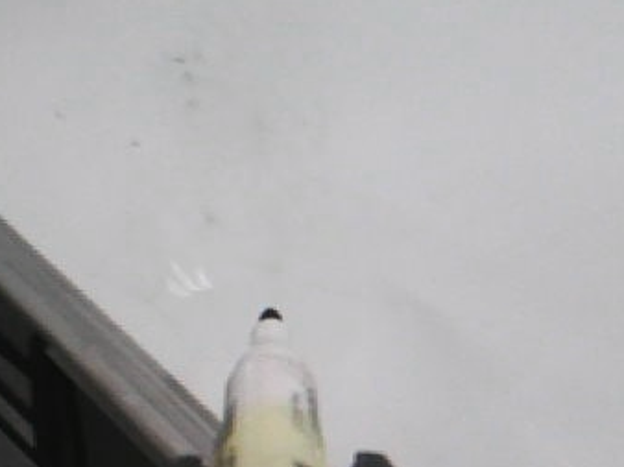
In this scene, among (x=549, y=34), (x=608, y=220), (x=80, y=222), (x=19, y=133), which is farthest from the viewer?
(x=19, y=133)

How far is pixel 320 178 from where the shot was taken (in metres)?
0.288

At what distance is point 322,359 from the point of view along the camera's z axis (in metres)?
0.268

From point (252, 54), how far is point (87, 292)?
10.0cm

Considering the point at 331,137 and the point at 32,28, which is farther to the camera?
the point at 32,28

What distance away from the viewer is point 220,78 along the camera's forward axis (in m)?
0.317

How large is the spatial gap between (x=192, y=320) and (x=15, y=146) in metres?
0.114

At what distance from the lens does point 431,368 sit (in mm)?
254

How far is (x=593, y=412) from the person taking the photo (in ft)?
0.762

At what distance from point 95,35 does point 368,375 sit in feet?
0.580

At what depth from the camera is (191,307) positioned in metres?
0.293

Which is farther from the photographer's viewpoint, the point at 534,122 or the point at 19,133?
the point at 19,133

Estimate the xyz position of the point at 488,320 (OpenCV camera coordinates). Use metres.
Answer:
(0.049, 0.024, 0.251)

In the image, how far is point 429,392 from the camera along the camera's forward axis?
0.825 ft

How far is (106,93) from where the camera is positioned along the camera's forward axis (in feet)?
1.107

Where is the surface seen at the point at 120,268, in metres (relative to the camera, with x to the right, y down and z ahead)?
(-0.066, 0.012, 0.309)

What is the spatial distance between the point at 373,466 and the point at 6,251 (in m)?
0.252

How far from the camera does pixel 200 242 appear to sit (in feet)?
0.982

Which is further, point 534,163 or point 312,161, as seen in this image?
point 312,161

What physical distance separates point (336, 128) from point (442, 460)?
109mm

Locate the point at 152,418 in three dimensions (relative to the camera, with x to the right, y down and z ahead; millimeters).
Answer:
(-51, 58, 282)

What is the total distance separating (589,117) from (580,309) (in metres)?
0.055

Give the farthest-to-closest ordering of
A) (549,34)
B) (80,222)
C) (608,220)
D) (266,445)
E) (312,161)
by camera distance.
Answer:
1. (80,222)
2. (312,161)
3. (549,34)
4. (608,220)
5. (266,445)
